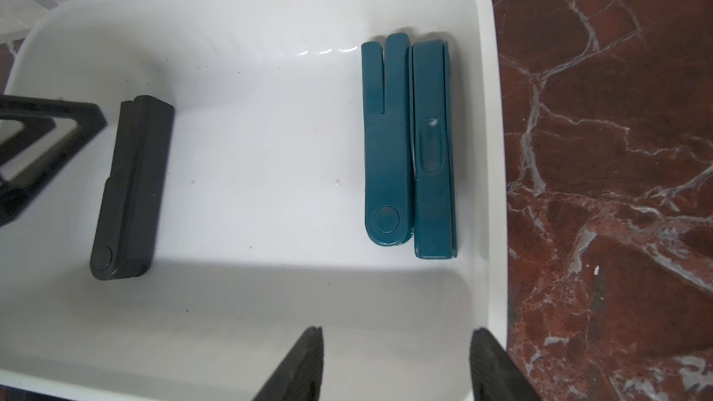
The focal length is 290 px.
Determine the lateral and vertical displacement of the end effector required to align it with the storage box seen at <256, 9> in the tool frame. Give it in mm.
105 mm to the left; 92 mm up.
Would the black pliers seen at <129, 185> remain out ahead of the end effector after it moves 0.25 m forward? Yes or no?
No.
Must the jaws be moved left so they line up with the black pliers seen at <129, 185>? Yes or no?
Yes.
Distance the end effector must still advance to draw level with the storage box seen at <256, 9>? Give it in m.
0.185 m.
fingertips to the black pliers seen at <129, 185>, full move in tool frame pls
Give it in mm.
215 mm to the left; 27 mm down; 144 mm forward.
